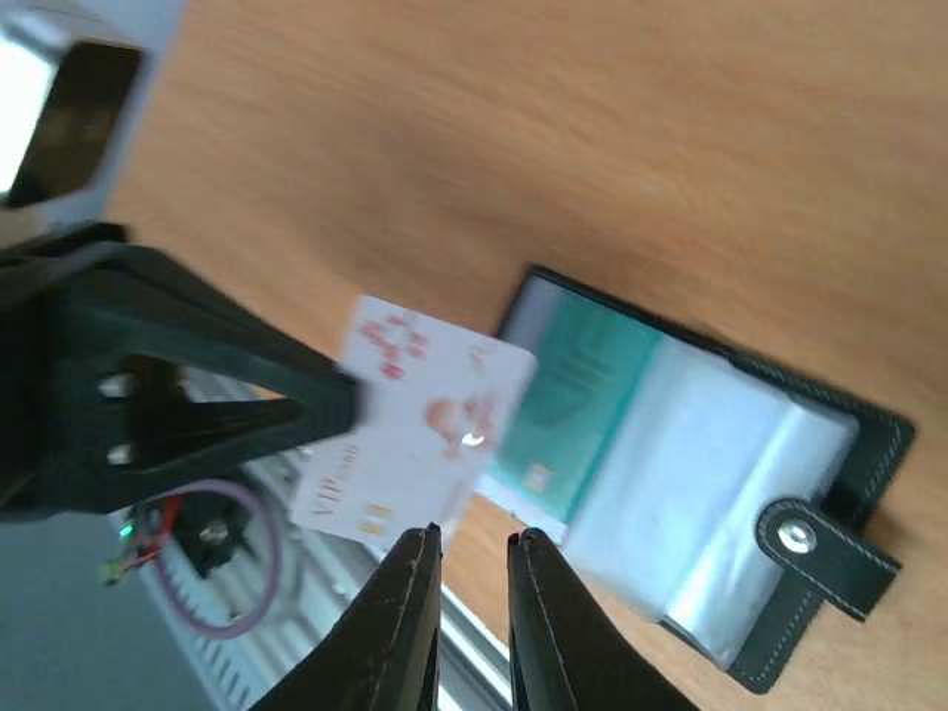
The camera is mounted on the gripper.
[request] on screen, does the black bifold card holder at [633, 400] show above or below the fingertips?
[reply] Above.
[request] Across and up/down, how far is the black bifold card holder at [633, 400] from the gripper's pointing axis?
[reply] Right 6.0 cm, then down 4.1 cm.
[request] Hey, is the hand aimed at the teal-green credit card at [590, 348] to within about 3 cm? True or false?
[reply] False.
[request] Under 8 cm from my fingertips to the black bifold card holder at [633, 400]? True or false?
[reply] False.
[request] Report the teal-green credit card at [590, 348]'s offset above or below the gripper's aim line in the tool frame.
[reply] Down 2.8 cm.
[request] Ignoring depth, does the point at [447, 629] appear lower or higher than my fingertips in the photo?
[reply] Lower.
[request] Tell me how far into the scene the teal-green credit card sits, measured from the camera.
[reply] 23.1 cm.
